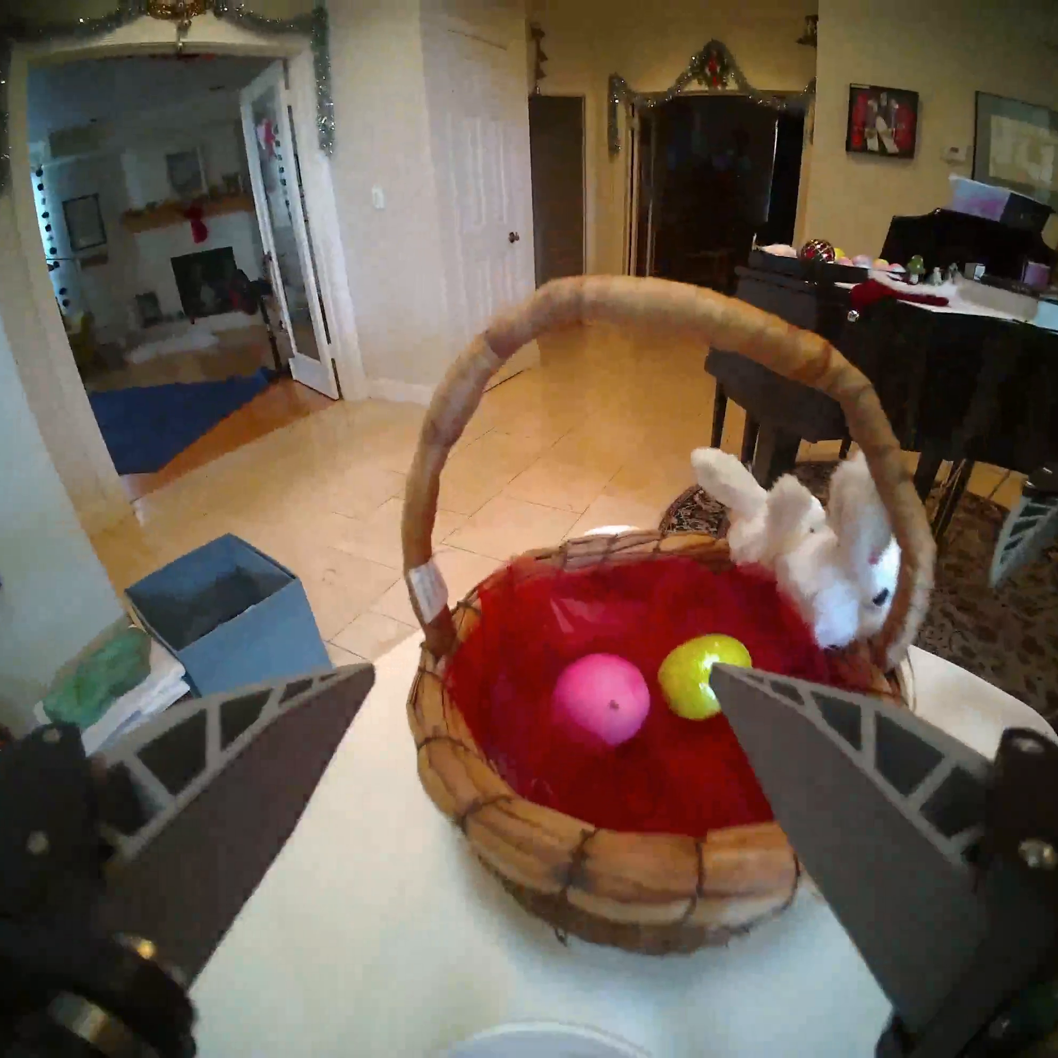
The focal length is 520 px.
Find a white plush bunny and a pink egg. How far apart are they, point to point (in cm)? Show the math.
White plush bunny: at (833, 560), depth ≈ 23.3 cm
Pink egg: at (601, 696), depth ≈ 20.9 cm
Difference across the image ≈ 12.4 cm
Depth difference = 23.3 − 20.9 = 2.4 cm
Distance = √(difference across the image² + depth difference²) = √(12.4² + 2.4²) = 12.6 cm
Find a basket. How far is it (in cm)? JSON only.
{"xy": [652, 894], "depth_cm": 15.9}
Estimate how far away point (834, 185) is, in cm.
223.7
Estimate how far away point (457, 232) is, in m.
2.753
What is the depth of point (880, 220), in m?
2.201
